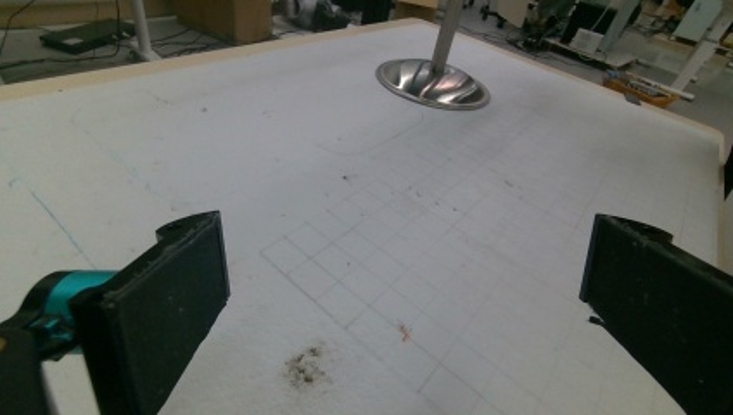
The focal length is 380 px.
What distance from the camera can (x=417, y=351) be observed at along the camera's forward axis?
19.7 centimetres

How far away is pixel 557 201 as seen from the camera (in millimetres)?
327

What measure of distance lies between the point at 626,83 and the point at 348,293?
3252mm

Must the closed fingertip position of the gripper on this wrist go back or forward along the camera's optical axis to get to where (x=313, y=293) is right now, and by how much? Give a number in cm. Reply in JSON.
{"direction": "forward", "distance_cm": 10.1}

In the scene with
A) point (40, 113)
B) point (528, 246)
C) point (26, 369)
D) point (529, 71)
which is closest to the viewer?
point (26, 369)

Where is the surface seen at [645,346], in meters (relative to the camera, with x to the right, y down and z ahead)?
(0.056, 0.028, 0.075)

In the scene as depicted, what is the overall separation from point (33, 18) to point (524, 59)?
236.7 centimetres

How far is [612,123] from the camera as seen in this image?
1.624 feet

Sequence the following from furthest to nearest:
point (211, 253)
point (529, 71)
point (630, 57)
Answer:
point (630, 57)
point (529, 71)
point (211, 253)

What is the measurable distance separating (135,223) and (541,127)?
42.4 centimetres

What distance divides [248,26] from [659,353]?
2.435m

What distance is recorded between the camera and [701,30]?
3.312 m

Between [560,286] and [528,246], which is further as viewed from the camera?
[528,246]

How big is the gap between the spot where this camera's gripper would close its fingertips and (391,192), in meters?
0.185

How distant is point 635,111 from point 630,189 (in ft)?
0.848

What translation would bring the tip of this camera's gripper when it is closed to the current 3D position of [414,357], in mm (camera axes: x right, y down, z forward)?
(15, 70, 81)

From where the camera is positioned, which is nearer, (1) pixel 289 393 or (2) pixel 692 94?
(1) pixel 289 393

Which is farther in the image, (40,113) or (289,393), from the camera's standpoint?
(40,113)

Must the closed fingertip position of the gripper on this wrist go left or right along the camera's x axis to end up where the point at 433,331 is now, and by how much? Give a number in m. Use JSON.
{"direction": "right", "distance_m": 0.027}

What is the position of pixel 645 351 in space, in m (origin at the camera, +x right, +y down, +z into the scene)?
(0.056, 0.029, 0.075)

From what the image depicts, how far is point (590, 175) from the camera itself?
14.70 inches

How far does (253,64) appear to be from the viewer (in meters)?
0.442

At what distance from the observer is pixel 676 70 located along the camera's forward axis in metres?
3.366

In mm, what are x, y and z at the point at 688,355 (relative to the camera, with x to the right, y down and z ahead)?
(57, 26, 65)

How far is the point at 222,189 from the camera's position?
26.7 cm

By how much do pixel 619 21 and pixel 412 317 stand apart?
3.877 metres

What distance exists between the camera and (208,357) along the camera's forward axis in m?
0.176
